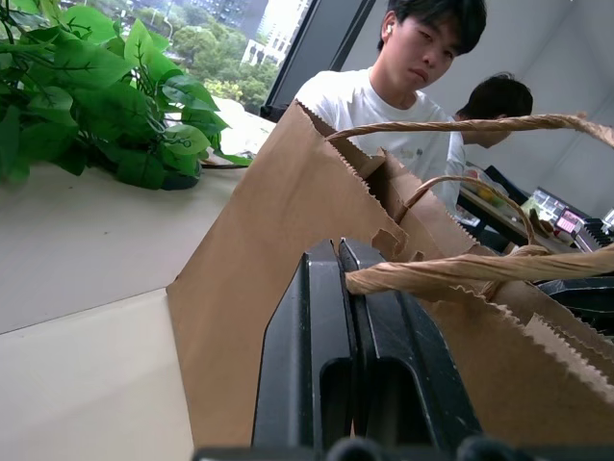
(1) How far apart are the spot at (186,436) and the spot at (133,373) in real space, point to point? A rough figure will do.
Solution: 5 cm
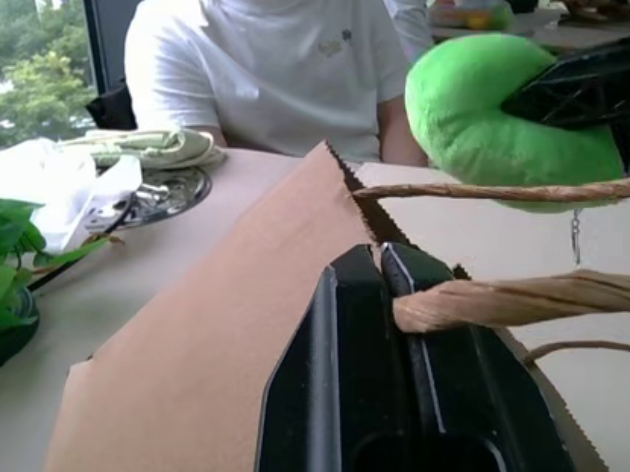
(2) How far apart are the spot at (330,91) and the spot at (595,56) in real space, point to point? A rough figure will do.
Solution: 73 cm
